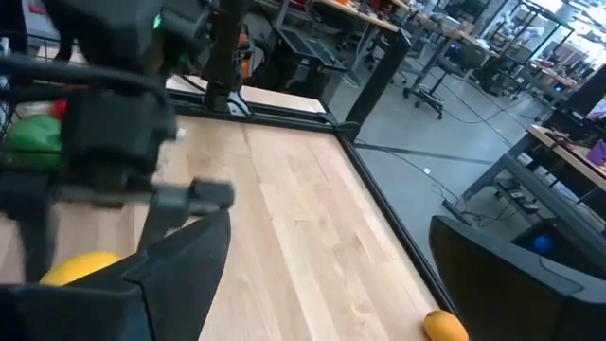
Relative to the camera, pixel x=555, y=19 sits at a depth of 4.42 m.
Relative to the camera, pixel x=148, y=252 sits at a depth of 0.07 m.
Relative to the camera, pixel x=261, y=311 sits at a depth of 0.46 m.
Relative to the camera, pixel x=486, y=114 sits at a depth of 5.10 m.
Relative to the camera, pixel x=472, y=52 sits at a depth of 4.27 m.
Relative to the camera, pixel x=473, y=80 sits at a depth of 5.37 m.
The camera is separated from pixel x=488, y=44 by 4.73 m.
